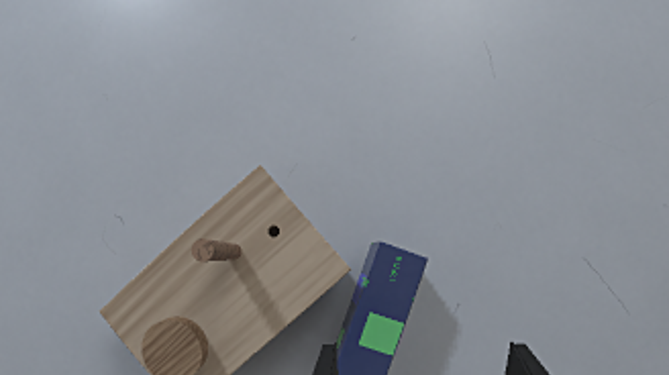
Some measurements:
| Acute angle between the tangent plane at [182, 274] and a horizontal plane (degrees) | 0 degrees |
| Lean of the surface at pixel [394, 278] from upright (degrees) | 90 degrees |
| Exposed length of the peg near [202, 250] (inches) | 2.3in |
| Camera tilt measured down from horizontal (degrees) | 81 degrees |
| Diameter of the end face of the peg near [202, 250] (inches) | 0.3in |
